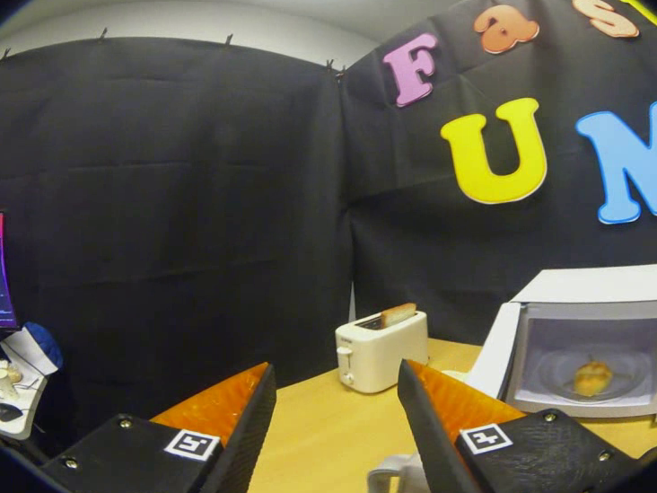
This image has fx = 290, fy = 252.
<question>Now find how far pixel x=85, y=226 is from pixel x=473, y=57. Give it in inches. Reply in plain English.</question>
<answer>The real-world distance between pixel x=473, y=57 and pixel x=85, y=226 is approximately 49.7 in.</answer>
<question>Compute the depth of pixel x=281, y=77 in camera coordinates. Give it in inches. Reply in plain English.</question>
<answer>The camera depth at pixel x=281, y=77 is 37.6 in.</answer>
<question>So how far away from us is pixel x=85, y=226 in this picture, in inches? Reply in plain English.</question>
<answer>From the lens, pixel x=85, y=226 is about 24.0 in away.</answer>
